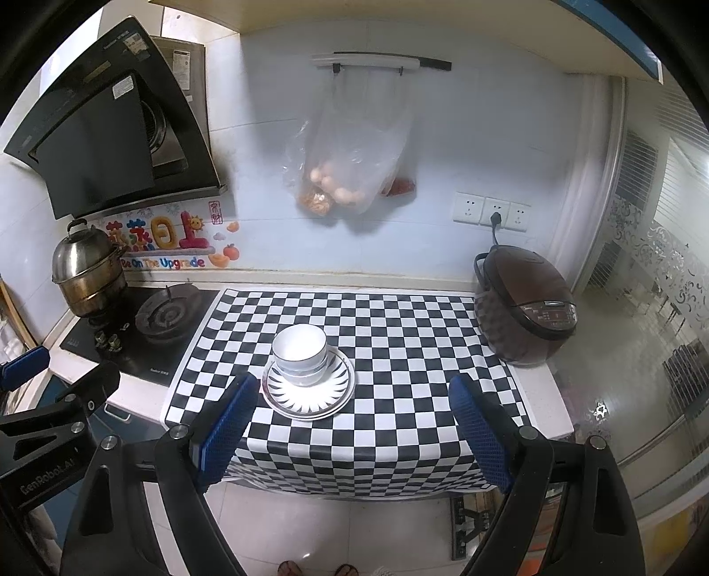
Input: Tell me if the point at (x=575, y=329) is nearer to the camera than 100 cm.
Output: yes
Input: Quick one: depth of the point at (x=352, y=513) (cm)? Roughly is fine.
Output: 98 cm
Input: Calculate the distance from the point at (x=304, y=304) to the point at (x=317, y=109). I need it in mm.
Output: 575 mm
